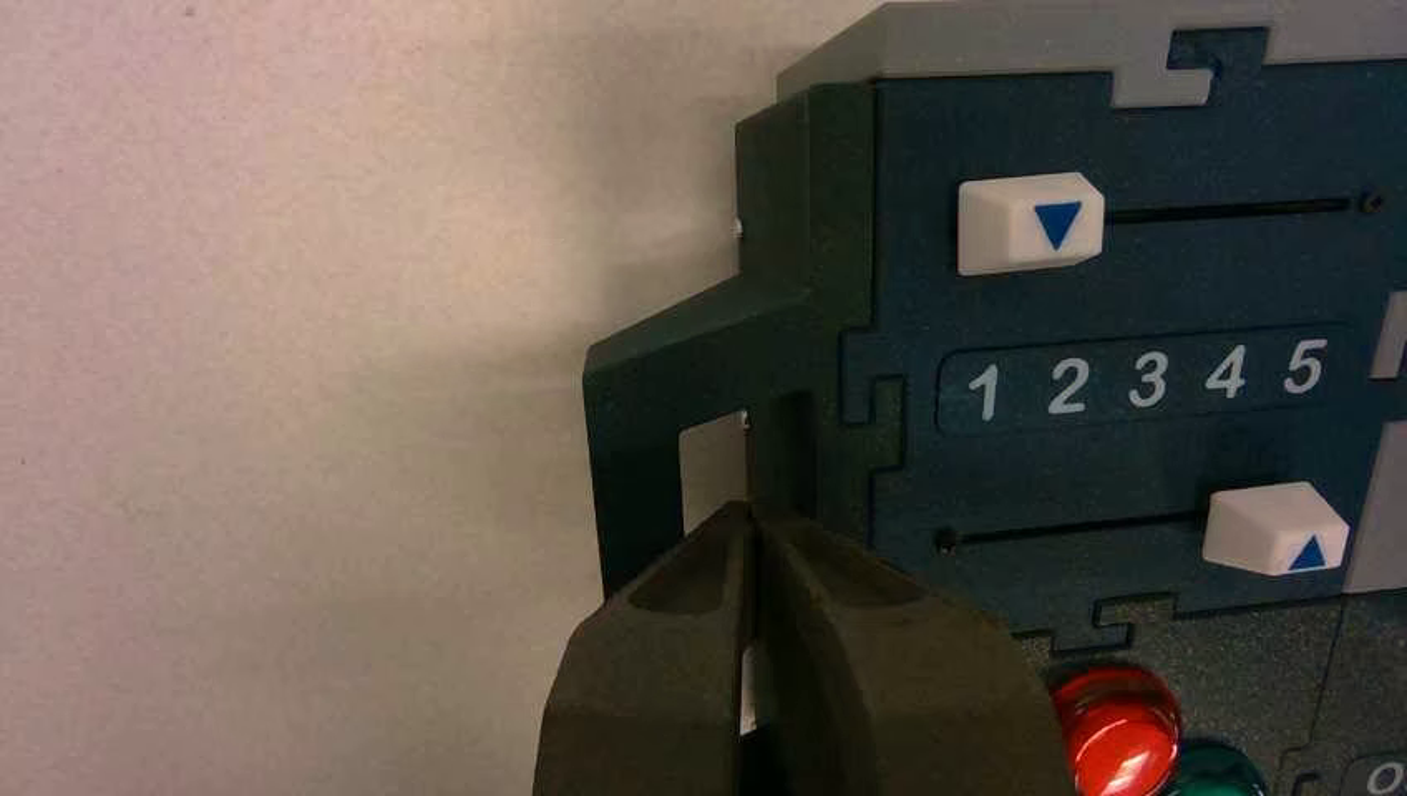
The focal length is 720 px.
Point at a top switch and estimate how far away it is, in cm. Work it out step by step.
Location: (1027, 216)
Edges: (1025, 176), (1034, 268)
Size in pixels = √((1034 − 1025)² + (268 − 176)²) = 92 px
Physical size ≈ 1.4 cm
Depth = focal length × physical size / size in pixels = 720 × 1.4 / 92 = 11.0 cm
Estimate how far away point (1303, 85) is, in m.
0.11
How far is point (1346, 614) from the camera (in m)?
0.15
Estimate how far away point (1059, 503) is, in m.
0.13
